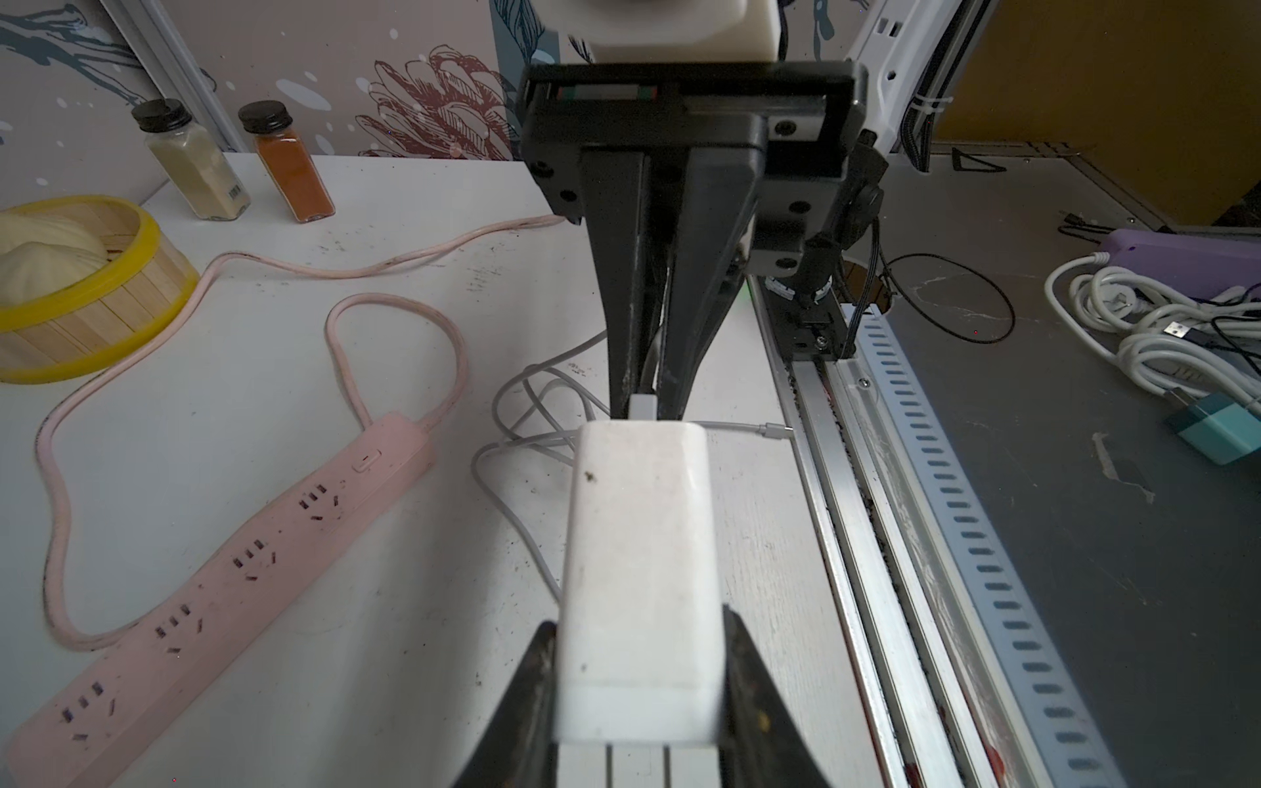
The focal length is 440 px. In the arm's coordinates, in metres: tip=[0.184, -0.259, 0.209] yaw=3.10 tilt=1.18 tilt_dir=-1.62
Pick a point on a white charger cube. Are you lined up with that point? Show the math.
White charger cube: at (641, 652)
Where the gripper would land, going straight down: (628, 635)
Gap right in the picture: about 0.002 m
Gap up in the picture: about -0.007 m
Picture right, in the arm's axes = (cos(yaw), sin(yaw)) = (cos(3.10), sin(3.10)) = (-0.999, 0.042)
Picture up, in the arm's axes = (-sin(yaw), cos(yaw)) = (-0.042, -0.999)
Move = gap right * picture right + gap up * picture up = 0.002 * (-0.999, 0.042) + (-0.007) * (-0.042, -0.999) = (-0.002, 0.007) m
Goal = tip + move = (0.184, -0.259) + (-0.002, 0.007) = (0.182, -0.252) m
Distance to move = sqrt((-0.002)^2 + 0.007^2) = 0.007 m
Lined up (within 0.02 m)? 0.007 < 0.02, so yes
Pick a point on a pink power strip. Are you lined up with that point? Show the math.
Pink power strip: at (102, 720)
Where the gripper would land, going straight down: (628, 635)
Gap right in the picture: about -0.258 m
Gap up in the picture: about 0.003 m
Picture right, in the arm's axes = (cos(yaw), sin(yaw)) = (cos(3.10), sin(3.10)) = (-0.999, 0.042)
Picture up, in the arm's axes = (-sin(yaw), cos(yaw)) = (-0.042, -0.999)
Move = gap right * picture right + gap up * picture up = -0.258 * (-0.999, 0.042) + 0.003 * (-0.042, -0.999) = (0.258, -0.014) m
Goal = tip + move = (0.184, -0.259) + (0.258, -0.014) = (0.442, -0.273) m
Distance to move = sqrt(0.258^2 + (-0.014)^2) = 0.258 m
Lined up (within 0.02 m)? 0.258 >= 0.02, so no
